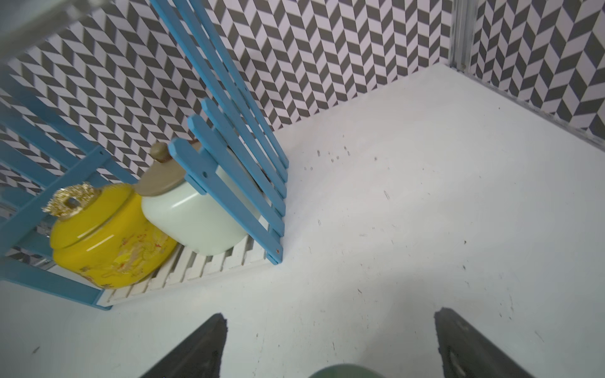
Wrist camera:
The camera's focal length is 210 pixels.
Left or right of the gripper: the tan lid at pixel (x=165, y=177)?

left

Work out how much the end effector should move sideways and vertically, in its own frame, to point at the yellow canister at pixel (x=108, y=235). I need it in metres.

0.256 left; 0.063 down

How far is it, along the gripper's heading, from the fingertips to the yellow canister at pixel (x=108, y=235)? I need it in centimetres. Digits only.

14.4

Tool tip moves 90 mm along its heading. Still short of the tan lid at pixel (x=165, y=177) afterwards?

yes

